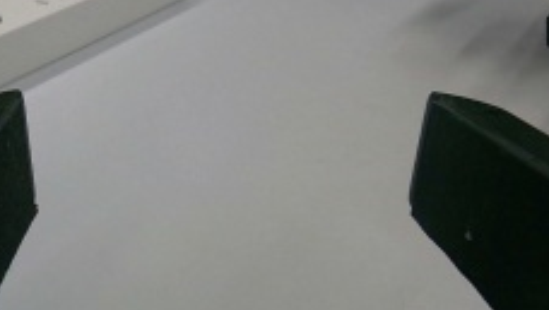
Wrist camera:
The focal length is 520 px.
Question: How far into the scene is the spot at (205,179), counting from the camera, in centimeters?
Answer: approx. 24.5 centimeters

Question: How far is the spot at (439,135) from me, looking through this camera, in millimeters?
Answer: approx. 103 millimeters

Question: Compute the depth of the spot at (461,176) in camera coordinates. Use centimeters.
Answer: approx. 9.8 centimeters

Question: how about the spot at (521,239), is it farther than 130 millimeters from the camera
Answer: nope

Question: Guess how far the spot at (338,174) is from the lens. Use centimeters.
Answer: approx. 26.4 centimeters

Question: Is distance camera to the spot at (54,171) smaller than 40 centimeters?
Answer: yep

